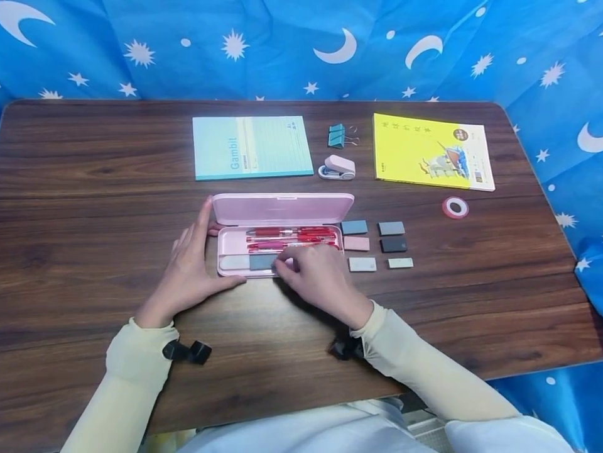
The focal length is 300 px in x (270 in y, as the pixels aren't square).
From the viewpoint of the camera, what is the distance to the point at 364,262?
19.71 inches

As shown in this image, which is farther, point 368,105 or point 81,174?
point 368,105

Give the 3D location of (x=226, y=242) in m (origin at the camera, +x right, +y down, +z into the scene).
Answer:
(-0.121, 0.029, 0.480)

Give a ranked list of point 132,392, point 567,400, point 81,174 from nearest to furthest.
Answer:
point 132,392 → point 81,174 → point 567,400

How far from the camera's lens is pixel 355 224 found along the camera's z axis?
526 mm

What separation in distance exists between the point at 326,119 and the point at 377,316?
0.435m

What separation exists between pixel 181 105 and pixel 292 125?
0.222 meters

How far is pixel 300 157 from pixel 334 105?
0.177 meters

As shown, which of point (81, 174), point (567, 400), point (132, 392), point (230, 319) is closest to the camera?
point (132, 392)

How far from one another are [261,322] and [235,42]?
0.496 m

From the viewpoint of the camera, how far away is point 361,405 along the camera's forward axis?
54.7 cm

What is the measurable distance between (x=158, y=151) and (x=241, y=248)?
26.4 cm

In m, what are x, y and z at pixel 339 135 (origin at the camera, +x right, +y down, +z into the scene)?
(0.072, -0.196, 0.582)

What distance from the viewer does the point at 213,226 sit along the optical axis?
0.472 m

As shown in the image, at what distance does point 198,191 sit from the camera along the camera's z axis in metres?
0.519

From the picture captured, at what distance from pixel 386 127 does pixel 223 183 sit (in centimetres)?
34.8

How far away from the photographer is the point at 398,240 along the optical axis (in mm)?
528

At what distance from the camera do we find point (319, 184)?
21.64 inches

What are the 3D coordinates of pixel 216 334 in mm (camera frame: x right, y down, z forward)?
(-124, 175, 438)

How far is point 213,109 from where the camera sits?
1.950 ft

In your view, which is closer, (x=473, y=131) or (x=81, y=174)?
(x=81, y=174)

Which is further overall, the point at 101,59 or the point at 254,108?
the point at 254,108

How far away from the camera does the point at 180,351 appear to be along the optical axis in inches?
14.82
